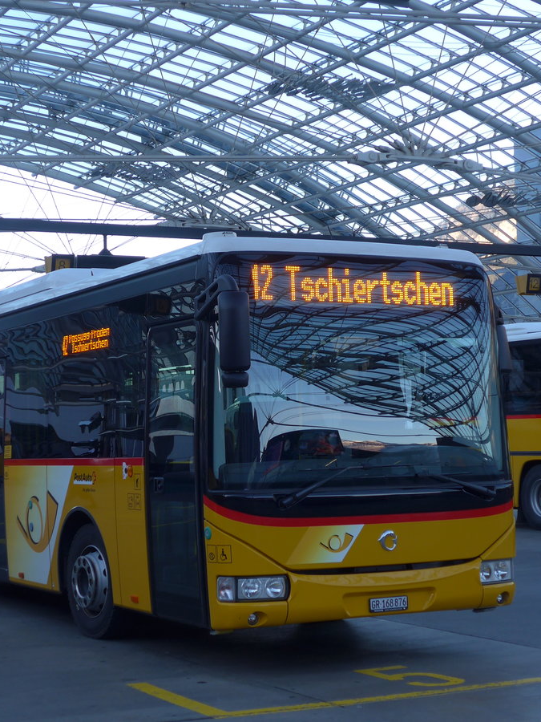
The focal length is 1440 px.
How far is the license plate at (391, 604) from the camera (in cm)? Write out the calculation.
Opposite edges: (369, 606), (408, 602)
Real size ≈ 27.2 cm
Apparent size = √((408 - 369)² + (606 - 602)²) = 39 px
Distance from the camera = focal length × real size / apparent size = 1440 × 27.2 / 39 = 1004.3 cm
